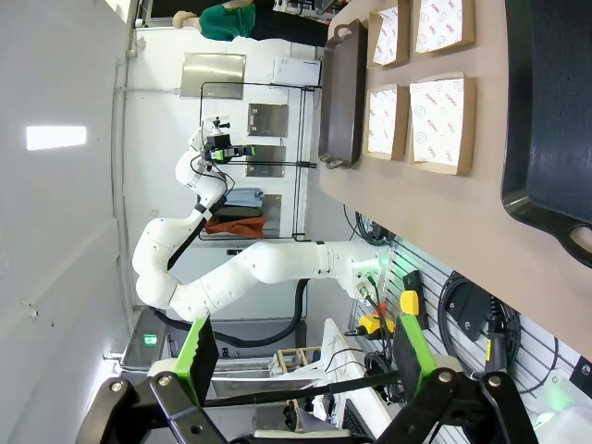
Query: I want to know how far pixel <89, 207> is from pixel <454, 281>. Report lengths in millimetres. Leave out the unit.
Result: 3329
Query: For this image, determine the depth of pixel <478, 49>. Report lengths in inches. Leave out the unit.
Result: 14.6
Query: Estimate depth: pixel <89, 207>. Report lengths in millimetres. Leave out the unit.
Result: 2895
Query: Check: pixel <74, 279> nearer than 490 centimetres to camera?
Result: yes
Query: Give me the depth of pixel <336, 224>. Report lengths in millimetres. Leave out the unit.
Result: 3441
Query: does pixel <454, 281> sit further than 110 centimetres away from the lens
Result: no
